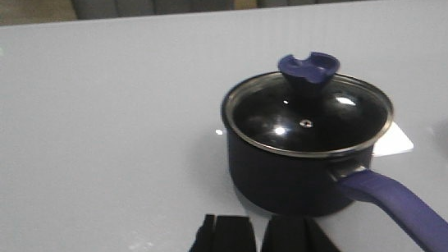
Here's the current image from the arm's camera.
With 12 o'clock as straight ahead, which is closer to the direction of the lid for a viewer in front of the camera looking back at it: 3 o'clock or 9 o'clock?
9 o'clock
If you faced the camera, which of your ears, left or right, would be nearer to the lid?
left
